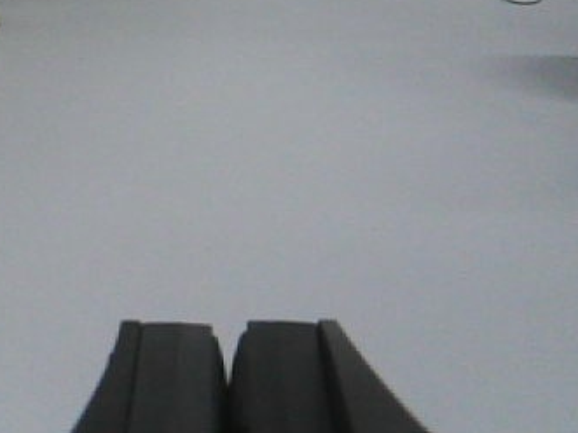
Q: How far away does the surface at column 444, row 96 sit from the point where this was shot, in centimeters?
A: 210.8 centimeters.
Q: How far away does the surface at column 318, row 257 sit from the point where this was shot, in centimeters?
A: 157.6 centimeters.
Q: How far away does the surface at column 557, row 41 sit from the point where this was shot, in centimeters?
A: 240.6 centimeters.
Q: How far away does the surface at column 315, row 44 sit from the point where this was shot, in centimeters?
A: 230.3 centimeters.
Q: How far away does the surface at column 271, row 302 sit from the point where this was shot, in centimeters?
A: 147.5 centimeters.
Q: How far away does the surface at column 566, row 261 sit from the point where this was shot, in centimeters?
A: 162.2 centimeters.
